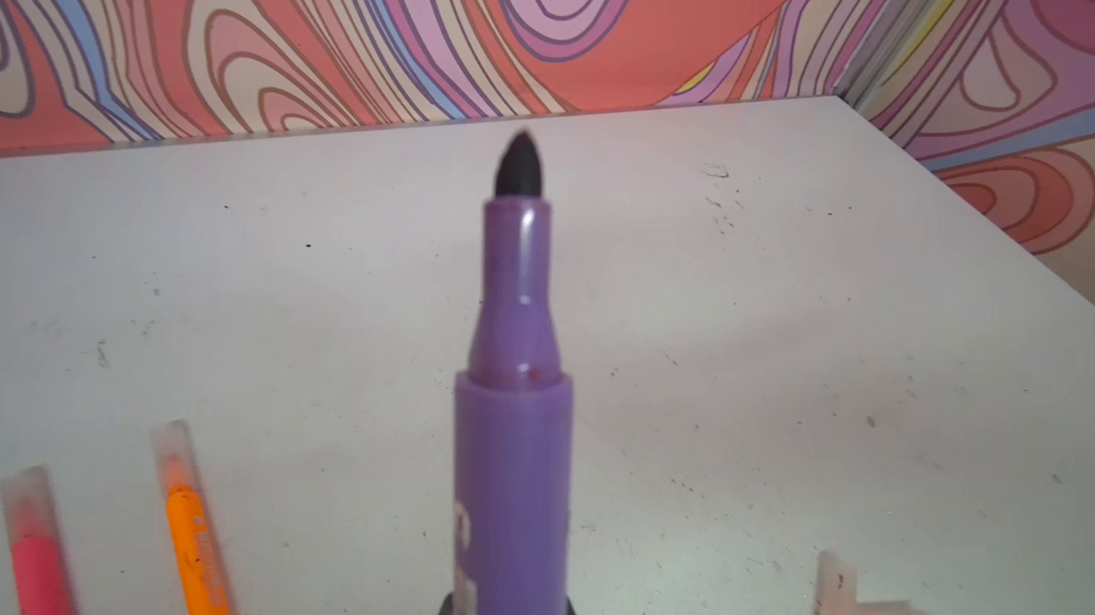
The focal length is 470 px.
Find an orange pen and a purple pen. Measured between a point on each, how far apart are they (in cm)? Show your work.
Orange pen: at (193, 541), depth ≈ 22.8 cm
Purple pen: at (522, 491), depth ≈ 5.3 cm
Gap across the image ≈ 16.8 cm
Depth gap = 22.8 - 5.3 = 17.5 cm
Straight-line distance = √(gap across the image² + depth gap²) = √(16.8² + 17.5²) = 24.3 cm
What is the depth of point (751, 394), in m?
0.329
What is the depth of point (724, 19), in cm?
52.6
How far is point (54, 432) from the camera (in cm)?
26.1
